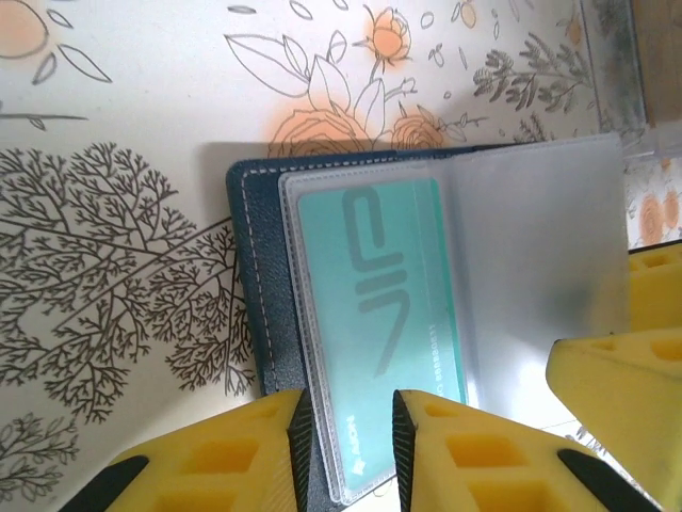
I'd like to know how much farther the raised leaf located at 544,244 is than point 259,172 from where the camera is. [cm]
=> 2.5 cm
What's the camera depth reading for the teal-green credit card located at 384,288? [cm]
=> 12.5 cm
How far does the camera sit from point 448,139? [cm]
=> 15.7 cm
